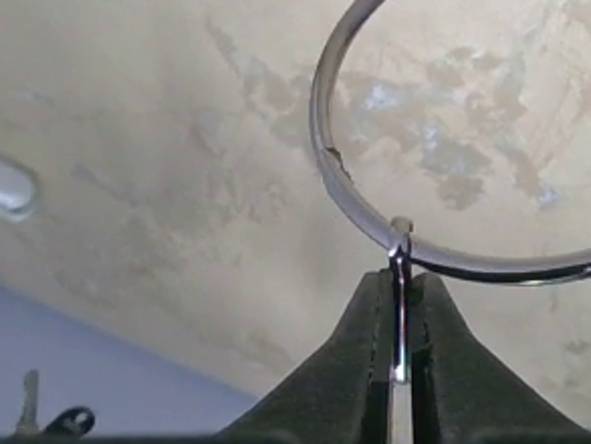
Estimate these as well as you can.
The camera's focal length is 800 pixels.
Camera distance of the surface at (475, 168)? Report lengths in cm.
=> 41.4 centimeters.
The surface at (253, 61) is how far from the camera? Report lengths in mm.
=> 427 millimeters.
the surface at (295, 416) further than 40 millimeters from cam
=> Yes.
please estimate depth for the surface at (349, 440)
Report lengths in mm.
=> 75 millimeters.
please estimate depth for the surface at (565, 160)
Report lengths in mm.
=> 378 millimeters.
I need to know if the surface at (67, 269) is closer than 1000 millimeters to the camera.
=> Yes.
